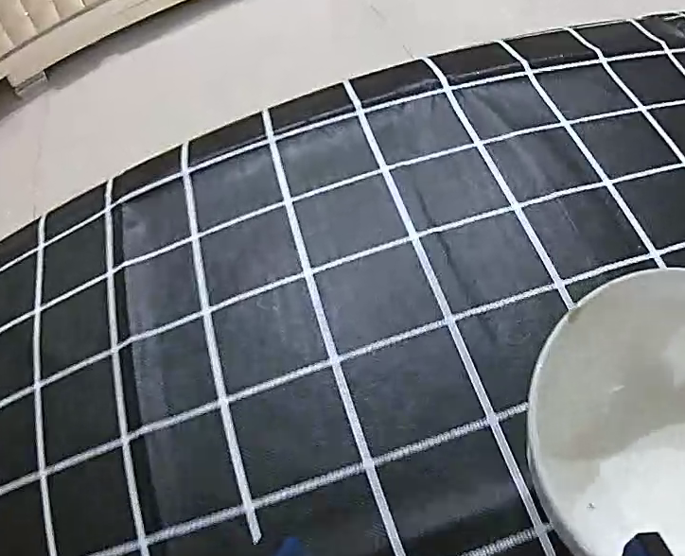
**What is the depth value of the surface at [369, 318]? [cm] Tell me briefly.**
Looking through the camera, the surface at [369, 318] is about 24.6 cm away.

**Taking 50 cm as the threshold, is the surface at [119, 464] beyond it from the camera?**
No.

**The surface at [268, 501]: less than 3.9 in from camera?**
No.

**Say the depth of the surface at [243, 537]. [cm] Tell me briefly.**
The distance from the camera to the surface at [243, 537] is 20.5 cm.

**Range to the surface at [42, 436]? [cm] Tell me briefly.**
The surface at [42, 436] sits 24.9 cm from the camera.

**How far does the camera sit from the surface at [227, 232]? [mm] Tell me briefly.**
Relative to the camera, the surface at [227, 232] sits at a depth of 289 mm.

